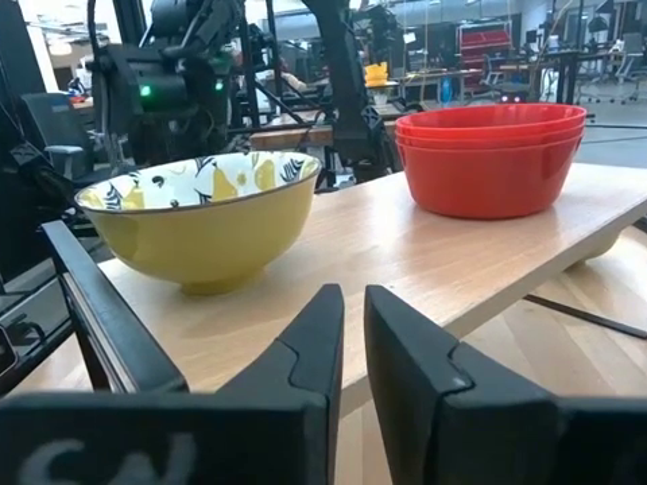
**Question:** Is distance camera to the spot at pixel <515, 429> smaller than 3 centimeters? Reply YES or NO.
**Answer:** NO

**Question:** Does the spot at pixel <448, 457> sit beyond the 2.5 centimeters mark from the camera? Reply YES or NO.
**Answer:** YES

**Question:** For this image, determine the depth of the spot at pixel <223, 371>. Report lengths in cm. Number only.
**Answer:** 15.9

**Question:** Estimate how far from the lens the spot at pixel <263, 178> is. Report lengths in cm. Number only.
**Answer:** 26.0

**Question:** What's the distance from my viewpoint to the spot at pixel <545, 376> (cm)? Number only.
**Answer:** 35.8

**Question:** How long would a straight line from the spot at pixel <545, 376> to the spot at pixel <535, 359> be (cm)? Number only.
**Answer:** 2.3

